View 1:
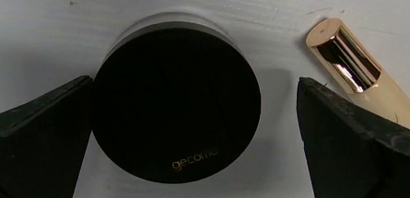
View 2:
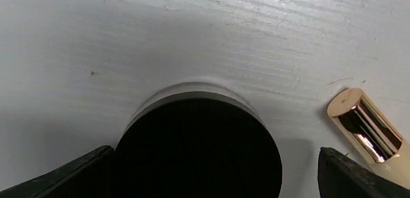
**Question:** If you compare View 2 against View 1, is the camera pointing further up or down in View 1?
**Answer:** down

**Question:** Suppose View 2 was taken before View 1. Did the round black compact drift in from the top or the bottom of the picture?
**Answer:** the bottom

